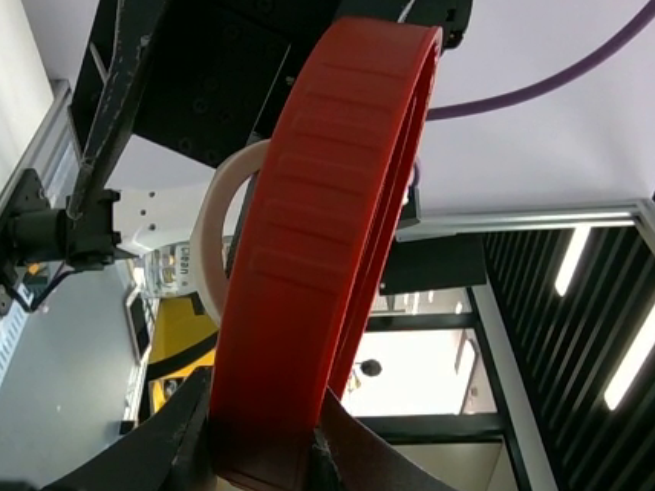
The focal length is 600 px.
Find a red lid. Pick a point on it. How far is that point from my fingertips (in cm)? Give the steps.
Where the fingertips would meet: at (253, 381), depth ≈ 14.9 cm
Red lid: at (325, 210), depth ≈ 9.8 cm
Ahead = object depth - fingertip depth = 9.8 - 14.9 = -5.1 cm
Right of the fingertips ≈ 1.1 cm
Down from the fingertips ≈ -3.4 cm
Straight-line distance = √(ahead² + right² + down²) = √((-5.1)² + 1.1² + (-3.4)²) = 6.2 cm
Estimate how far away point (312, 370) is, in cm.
10.3
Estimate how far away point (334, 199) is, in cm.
9.8
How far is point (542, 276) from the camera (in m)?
4.203
